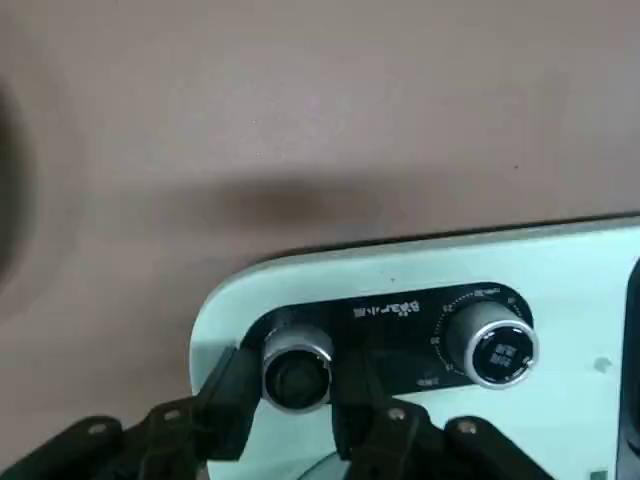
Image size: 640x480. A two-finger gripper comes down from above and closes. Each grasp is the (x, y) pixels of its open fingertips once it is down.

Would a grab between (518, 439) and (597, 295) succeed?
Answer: No

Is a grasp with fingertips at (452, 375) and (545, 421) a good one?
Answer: No

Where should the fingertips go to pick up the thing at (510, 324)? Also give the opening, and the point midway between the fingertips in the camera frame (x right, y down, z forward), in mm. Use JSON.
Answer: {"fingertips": [[441, 380], [528, 293]], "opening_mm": 54, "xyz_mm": [72, 42, 171]}

